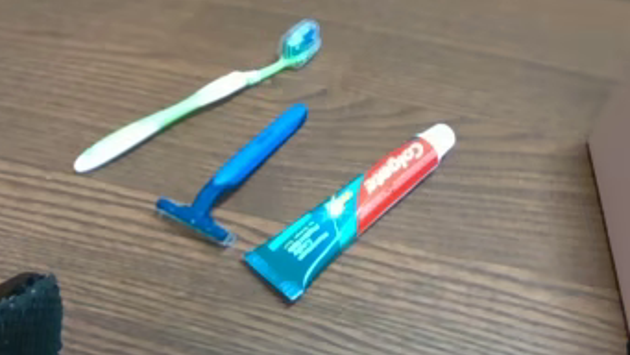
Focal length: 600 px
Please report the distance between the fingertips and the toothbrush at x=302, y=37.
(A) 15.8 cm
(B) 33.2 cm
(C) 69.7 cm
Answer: B
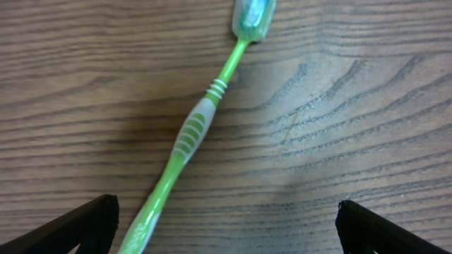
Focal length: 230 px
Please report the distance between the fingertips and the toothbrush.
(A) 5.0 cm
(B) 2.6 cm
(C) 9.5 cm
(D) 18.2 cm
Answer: C
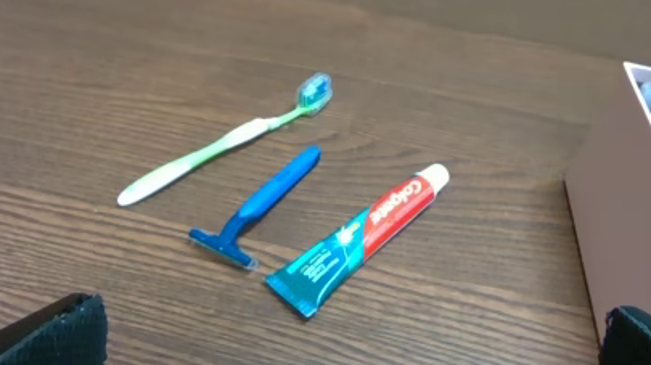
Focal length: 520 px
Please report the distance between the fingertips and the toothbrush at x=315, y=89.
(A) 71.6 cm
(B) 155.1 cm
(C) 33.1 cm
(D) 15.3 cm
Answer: C
